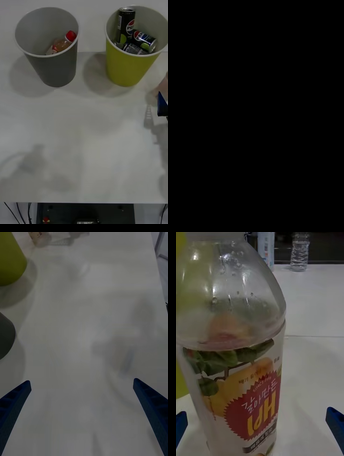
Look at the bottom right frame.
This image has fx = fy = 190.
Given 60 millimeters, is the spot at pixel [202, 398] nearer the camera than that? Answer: no
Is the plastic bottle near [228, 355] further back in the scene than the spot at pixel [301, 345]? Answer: no
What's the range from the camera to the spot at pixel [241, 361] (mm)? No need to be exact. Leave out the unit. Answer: 90
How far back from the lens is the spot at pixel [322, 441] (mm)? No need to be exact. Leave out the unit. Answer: 187
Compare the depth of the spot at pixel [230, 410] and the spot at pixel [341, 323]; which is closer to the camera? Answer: spot at pixel [230, 410]
